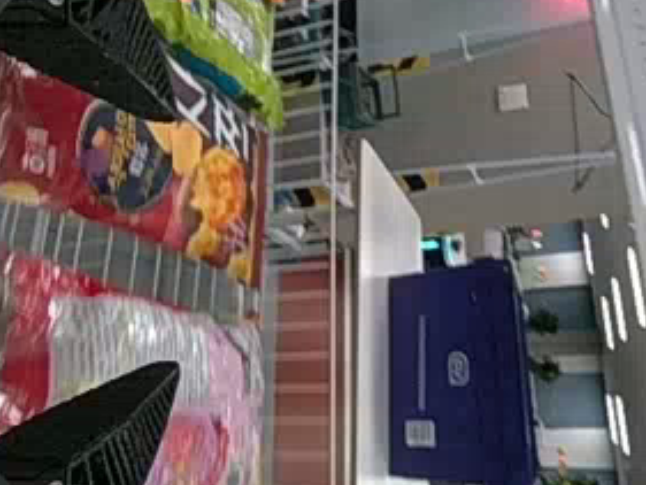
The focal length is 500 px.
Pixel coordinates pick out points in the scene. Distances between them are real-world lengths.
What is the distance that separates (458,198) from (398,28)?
0.934 m

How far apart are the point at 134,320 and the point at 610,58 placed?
1.344 feet

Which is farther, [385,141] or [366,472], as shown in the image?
[385,141]

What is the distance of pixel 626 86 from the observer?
0.380 meters

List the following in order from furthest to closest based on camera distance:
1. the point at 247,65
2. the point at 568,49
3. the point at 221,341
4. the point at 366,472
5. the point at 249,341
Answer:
the point at 568,49 → the point at 366,472 → the point at 247,65 → the point at 249,341 → the point at 221,341

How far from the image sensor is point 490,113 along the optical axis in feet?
7.292

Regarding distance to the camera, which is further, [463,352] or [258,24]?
[463,352]

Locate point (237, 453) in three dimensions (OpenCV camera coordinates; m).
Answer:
(-0.056, 0.141, 0.340)

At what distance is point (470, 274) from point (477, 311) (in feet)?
0.312

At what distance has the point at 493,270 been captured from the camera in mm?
1190

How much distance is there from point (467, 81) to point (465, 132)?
266 millimetres

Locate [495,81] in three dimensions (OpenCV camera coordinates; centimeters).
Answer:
(80.5, -75.3, 225.3)

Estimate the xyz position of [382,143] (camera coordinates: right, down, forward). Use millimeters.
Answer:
(298, -488, 2444)

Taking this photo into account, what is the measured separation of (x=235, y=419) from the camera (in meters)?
0.342

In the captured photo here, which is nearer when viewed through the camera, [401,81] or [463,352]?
[463,352]

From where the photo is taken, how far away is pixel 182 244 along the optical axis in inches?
14.74

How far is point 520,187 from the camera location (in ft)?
7.279

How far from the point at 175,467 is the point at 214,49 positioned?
1.022 feet

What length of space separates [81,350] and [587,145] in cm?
216.5

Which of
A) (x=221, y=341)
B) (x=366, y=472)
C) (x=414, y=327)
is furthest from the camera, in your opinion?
(x=414, y=327)

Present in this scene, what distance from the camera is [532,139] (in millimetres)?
2106

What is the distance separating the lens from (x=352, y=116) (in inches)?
75.80

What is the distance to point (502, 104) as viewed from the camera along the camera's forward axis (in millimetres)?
2208
